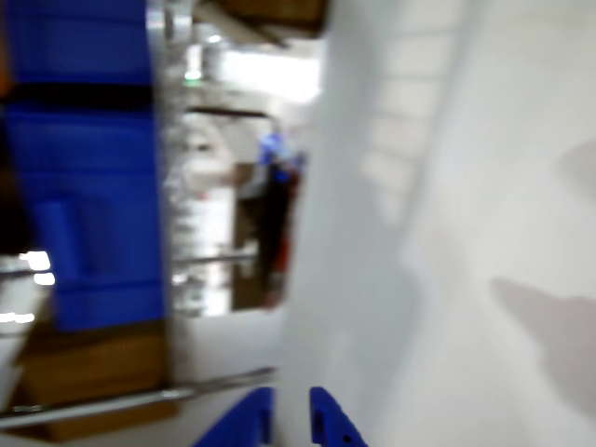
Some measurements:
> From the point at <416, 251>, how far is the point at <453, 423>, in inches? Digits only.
4.9
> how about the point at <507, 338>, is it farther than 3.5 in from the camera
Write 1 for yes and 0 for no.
1
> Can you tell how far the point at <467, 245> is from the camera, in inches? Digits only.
8.2
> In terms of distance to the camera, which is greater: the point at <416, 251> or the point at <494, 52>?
point at <416, 251>
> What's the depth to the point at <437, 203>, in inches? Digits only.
9.2
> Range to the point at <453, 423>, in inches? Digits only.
9.0
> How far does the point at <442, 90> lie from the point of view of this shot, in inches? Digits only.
8.8
